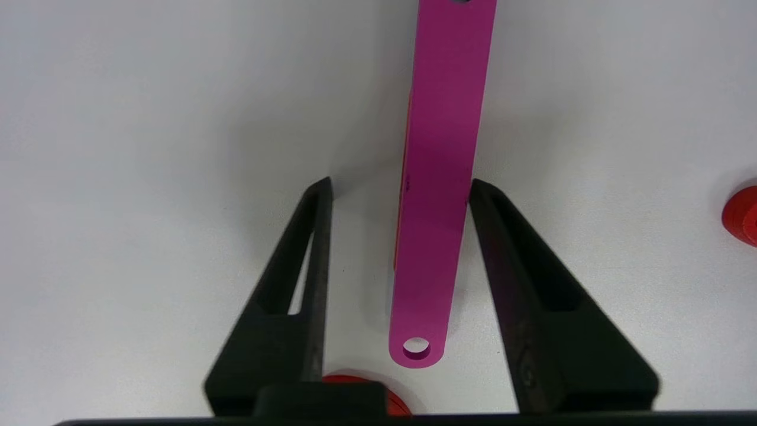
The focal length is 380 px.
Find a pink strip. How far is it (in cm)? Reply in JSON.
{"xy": [453, 37], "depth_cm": 9.6}
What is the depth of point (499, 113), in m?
0.118
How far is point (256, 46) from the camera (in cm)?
11.2
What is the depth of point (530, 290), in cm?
8.1
